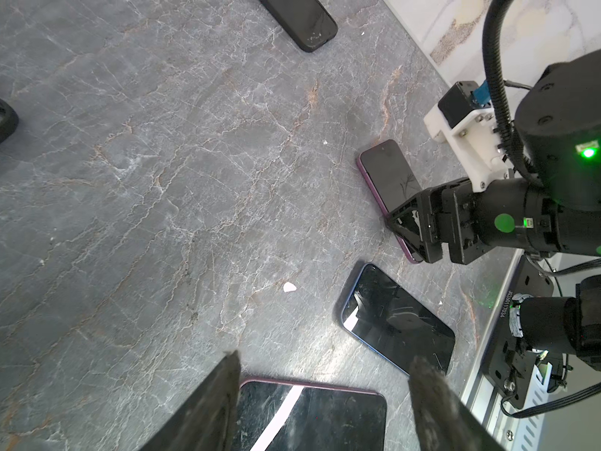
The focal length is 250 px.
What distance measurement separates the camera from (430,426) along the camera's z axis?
0.072 m

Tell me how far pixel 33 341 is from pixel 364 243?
0.275 m

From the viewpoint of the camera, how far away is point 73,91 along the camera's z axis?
23.2cm

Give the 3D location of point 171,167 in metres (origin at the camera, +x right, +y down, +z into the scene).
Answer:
(-0.115, -0.050, 0.241)

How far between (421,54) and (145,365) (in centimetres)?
53.4

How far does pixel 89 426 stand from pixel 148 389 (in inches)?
1.36

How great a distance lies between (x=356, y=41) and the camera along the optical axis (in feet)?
1.197

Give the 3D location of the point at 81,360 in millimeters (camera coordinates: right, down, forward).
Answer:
(-150, 87, 192)

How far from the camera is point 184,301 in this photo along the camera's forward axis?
0.218 meters

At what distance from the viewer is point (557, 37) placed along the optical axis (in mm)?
346

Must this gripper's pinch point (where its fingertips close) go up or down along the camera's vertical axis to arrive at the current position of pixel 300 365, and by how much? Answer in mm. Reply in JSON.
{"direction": "down", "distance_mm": 70}

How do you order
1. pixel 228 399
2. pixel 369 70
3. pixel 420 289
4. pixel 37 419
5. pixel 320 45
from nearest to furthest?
1. pixel 228 399
2. pixel 37 419
3. pixel 420 289
4. pixel 320 45
5. pixel 369 70

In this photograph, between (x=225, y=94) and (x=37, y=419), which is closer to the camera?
(x=37, y=419)

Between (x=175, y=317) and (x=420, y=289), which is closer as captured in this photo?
(x=175, y=317)

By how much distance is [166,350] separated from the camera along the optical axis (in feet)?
0.678

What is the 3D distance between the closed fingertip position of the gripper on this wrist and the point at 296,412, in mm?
155

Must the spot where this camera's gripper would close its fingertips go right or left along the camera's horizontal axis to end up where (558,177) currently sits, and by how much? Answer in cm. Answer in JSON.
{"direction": "right", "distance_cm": 12.9}

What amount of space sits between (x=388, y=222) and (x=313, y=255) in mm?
101

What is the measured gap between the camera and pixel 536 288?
346mm

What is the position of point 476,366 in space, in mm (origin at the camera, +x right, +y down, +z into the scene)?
(218, 163, 292)

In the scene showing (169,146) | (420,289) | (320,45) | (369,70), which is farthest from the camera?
(369,70)

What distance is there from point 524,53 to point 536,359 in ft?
1.485

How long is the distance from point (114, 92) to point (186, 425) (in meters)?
0.273

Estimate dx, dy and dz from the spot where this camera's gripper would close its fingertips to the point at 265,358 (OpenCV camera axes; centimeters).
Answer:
(-3.8, 5.9, 13.2)

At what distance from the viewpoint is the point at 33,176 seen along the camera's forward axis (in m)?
0.209

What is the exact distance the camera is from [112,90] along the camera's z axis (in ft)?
0.792

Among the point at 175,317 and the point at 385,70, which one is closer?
the point at 175,317
